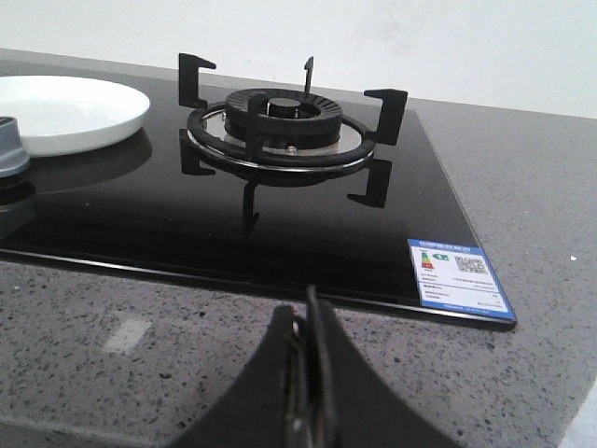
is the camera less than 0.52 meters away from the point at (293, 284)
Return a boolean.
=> True
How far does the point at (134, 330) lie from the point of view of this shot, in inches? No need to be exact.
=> I'd estimate 8 inches.
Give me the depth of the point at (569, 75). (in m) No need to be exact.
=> The point at (569, 75) sits about 0.67 meters away.
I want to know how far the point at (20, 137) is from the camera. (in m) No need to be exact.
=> I'd say 0.31 meters.
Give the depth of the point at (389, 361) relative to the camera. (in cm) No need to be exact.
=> Roughly 20 centimeters from the viewpoint.
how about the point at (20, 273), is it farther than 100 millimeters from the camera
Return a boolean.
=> True
